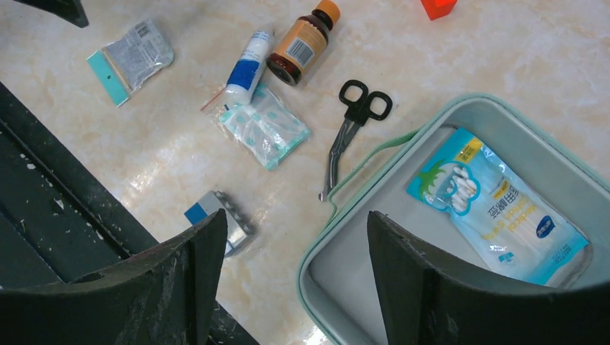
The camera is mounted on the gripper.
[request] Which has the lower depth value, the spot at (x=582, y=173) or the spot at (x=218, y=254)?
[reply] The spot at (x=218, y=254).
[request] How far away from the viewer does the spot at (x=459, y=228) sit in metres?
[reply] 0.320 meters.
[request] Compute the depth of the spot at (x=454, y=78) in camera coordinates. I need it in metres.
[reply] 0.366 meters.
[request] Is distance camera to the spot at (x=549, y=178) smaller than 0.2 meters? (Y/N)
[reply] N.
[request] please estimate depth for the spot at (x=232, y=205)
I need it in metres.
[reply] 0.357 meters.
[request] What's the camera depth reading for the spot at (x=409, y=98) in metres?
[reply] 0.365 meters.
